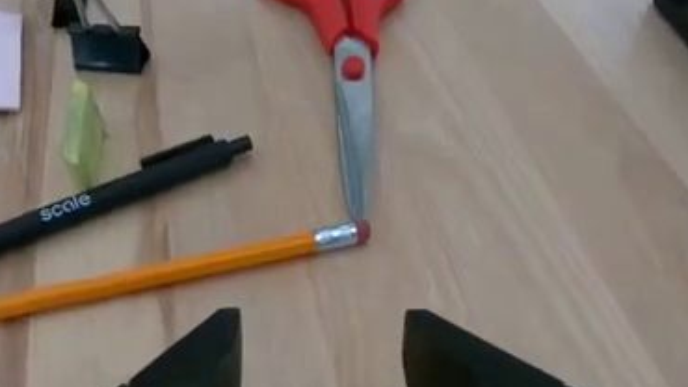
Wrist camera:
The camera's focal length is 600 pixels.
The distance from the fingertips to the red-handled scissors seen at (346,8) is 8.5 inches.
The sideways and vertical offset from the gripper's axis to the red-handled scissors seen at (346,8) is 1.1 inches right and 2.1 inches up.
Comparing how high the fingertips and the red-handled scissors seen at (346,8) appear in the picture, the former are lower.
